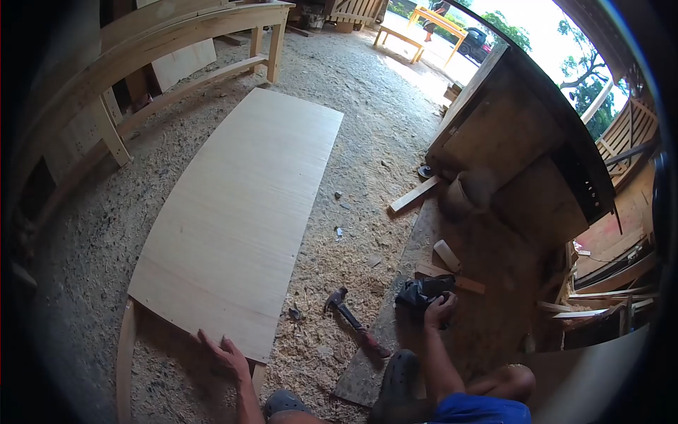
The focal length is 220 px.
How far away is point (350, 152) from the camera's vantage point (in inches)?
38.41

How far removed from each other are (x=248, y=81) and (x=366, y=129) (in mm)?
758

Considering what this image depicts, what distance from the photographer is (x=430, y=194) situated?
1.000m

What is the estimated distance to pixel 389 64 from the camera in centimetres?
175.2

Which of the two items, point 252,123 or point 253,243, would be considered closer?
point 253,243

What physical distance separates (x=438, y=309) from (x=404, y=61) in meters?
2.549

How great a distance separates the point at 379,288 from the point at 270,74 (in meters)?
1.211

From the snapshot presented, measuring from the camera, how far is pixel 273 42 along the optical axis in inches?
33.80

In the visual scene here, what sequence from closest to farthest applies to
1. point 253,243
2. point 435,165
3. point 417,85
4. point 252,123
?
1. point 253,243
2. point 252,123
3. point 435,165
4. point 417,85

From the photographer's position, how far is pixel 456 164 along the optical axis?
101.6 centimetres

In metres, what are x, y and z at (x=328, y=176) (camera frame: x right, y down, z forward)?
(-0.044, -0.131, 0.880)

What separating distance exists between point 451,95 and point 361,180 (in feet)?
4.311

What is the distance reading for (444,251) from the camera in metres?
0.792

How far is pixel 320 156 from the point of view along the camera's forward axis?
0.816 m

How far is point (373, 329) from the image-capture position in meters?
0.633

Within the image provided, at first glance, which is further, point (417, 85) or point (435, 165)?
point (417, 85)

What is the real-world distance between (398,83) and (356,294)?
1.646m

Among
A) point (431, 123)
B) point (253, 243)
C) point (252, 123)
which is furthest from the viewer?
point (431, 123)

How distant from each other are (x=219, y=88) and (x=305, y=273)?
3.550ft

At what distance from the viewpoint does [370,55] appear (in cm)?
175.0

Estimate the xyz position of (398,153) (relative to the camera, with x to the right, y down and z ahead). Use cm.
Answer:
(31.7, -29.5, 109.8)

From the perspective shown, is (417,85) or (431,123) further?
(417,85)

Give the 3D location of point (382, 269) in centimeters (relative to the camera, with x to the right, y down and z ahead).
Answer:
(15.8, 22.2, 75.2)
